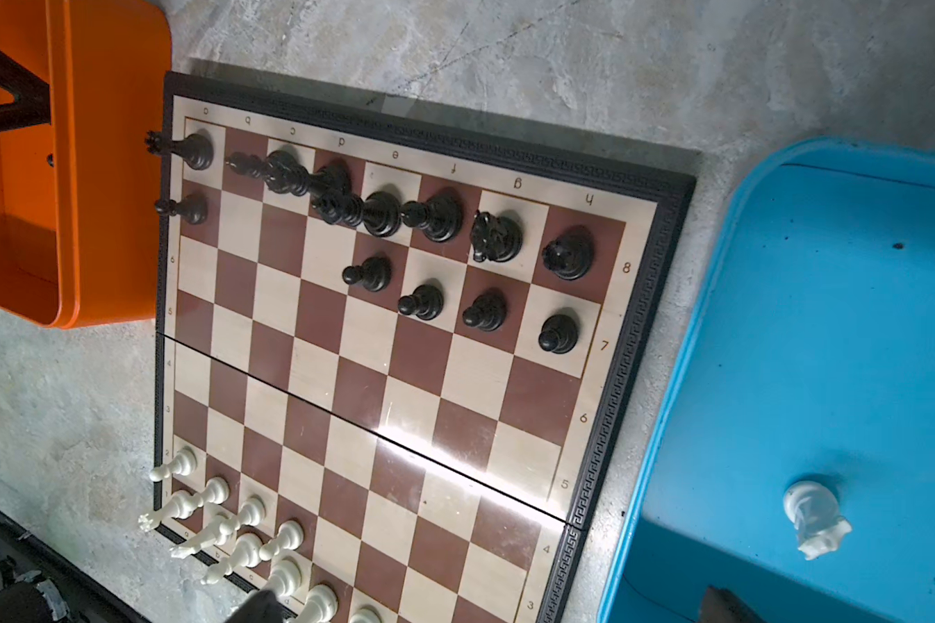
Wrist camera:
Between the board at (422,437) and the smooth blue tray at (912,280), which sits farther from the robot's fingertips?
The smooth blue tray
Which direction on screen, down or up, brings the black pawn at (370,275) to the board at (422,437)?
Down
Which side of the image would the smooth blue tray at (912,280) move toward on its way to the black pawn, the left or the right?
Left
